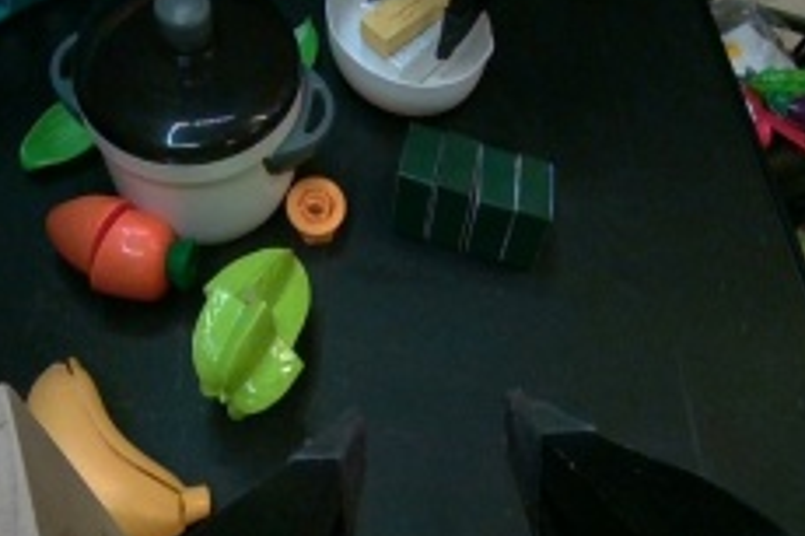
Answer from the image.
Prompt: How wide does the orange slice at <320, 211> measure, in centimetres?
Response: About 3.6 cm, judging by the image.

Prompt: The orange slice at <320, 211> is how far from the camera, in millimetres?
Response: Around 340 mm.

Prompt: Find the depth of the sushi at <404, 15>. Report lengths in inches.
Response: The depth is 15.6 in.

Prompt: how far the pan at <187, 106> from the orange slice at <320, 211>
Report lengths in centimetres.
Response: Estimated: 9.0 cm.

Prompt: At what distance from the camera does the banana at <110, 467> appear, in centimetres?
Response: 23.9 cm from the camera.

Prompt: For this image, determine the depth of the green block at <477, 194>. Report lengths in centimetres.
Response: Approximately 32.2 cm.

